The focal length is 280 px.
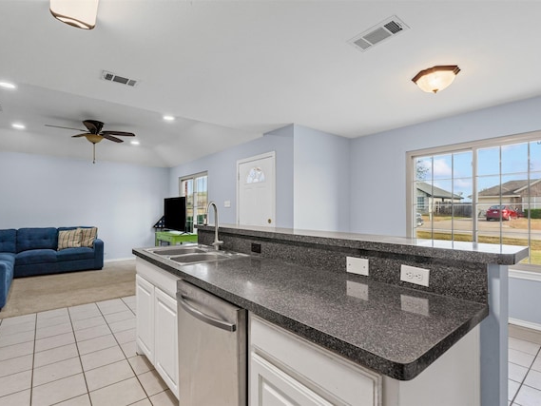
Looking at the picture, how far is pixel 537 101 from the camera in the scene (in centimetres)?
310

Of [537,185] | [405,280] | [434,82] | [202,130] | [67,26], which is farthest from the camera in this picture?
[202,130]

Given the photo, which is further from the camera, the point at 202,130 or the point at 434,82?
the point at 202,130

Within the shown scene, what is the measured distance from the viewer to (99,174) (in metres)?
6.79

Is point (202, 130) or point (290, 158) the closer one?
point (290, 158)

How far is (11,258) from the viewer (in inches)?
188

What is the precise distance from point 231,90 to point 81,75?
1398 mm

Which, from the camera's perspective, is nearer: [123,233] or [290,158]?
[290,158]

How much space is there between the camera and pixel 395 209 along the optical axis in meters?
4.29

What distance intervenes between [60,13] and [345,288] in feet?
7.16

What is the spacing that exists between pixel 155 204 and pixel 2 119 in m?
3.60

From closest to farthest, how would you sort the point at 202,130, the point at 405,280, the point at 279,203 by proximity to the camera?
the point at 405,280
the point at 279,203
the point at 202,130

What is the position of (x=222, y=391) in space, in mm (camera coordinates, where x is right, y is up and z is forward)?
(-211, -839, 1265)

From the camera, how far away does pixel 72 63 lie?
7.93ft

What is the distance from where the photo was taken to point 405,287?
1.30m

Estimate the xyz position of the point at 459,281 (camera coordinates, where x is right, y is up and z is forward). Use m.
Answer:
(0.77, -0.32, 1.15)

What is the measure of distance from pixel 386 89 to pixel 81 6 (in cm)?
265

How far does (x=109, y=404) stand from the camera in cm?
186

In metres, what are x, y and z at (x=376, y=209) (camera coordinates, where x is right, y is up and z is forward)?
(1.68, -0.11, 4.54)

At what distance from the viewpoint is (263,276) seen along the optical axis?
1.54 meters

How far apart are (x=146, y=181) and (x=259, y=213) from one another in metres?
4.20

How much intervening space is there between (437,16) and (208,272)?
7.12 ft

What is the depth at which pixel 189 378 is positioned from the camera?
1.52 metres
